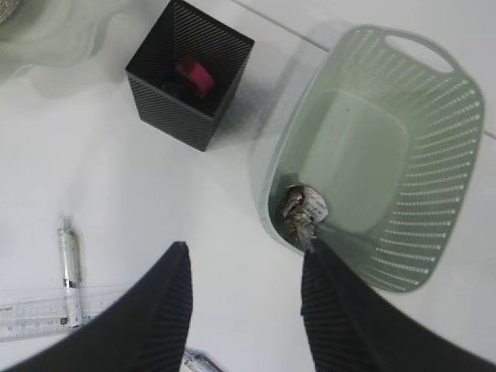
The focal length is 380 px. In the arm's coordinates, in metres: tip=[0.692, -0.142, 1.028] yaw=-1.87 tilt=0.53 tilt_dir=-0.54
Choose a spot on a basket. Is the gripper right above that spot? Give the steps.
Basket: pixel (383, 132)
Going straight down, the gripper lands at: (205, 219)
Error right in the picture ≈ 0.191 m
Error up in the picture ≈ 0.092 m
Picture right, in the arm's axes = (cos(yaw), sin(yaw)) = (cos(-1.87), sin(-1.87)) = (-0.295, -0.956)
Picture up, in the arm's axes = (-sin(yaw), cos(yaw)) = (0.956, -0.295)
Move = error right * picture right + error up * picture up = 0.191 * (-0.295, -0.956) + 0.092 * (0.956, -0.295) = (0.032, -0.210) m
Goal = tip + move = (0.692, -0.142) + (0.032, -0.210) = (0.724, -0.352) m
Length of the move = sqrt(0.032^2 + (-0.210)^2) = 0.212 m
Lined up (within 0.02 m)? 0.212 >= 0.02, so no
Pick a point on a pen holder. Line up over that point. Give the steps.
Pen holder: pixel (184, 32)
Going straight down, the gripper lands at: (205, 219)
Error right in the picture ≈ -0.020 m
Error up in the picture ≈ 0.158 m
Picture right, in the arm's axes = (cos(yaw), sin(yaw)) = (cos(-1.87), sin(-1.87)) = (-0.295, -0.956)
Picture up, in the arm's axes = (-sin(yaw), cos(yaw)) = (0.956, -0.295)
Move = error right * picture right + error up * picture up = -0.020 * (-0.295, -0.956) + 0.158 * (0.956, -0.295) = (0.157, -0.027) m
Goal = tip + move = (0.692, -0.142) + (0.157, -0.027) = (0.849, -0.169) m
Length of the move = sqrt(0.157^2 + (-0.027)^2) = 0.159 m
Lined up before moving (within 0.02 m)? 0.159 >= 0.02, so no
